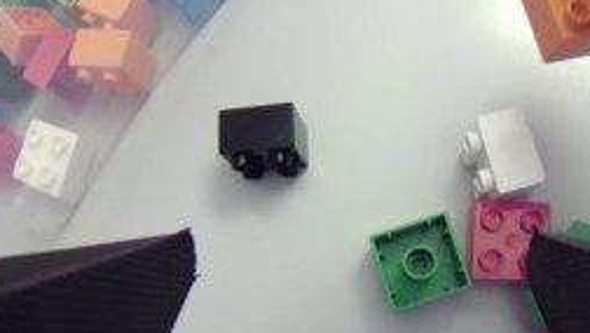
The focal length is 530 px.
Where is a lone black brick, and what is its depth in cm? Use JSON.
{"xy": [263, 141], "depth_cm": 20.5}
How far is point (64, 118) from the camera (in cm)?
19.6
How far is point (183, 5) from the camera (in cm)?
23.5
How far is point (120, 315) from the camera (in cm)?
7.4
